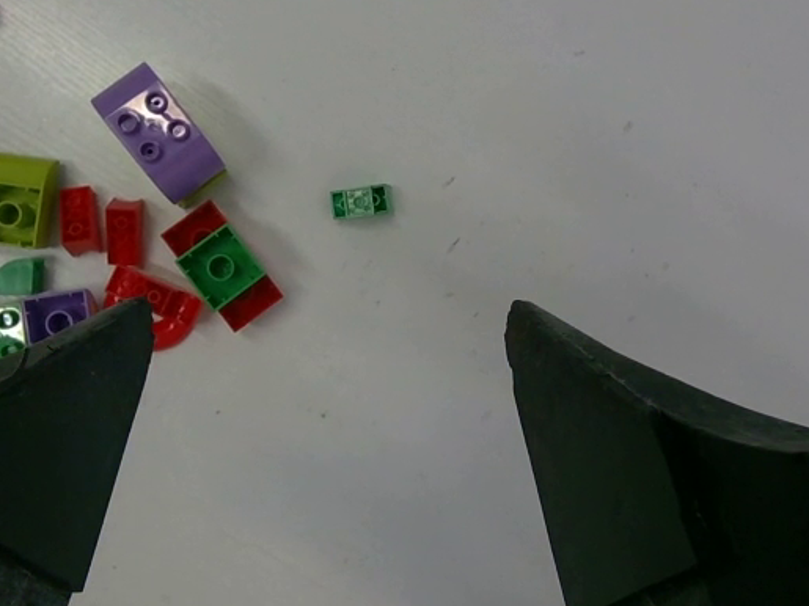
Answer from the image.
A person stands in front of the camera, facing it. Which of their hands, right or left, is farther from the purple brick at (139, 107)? left
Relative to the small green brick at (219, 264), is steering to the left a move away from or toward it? toward
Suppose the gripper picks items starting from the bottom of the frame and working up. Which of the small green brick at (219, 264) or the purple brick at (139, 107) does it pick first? the small green brick
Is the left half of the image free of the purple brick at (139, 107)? no
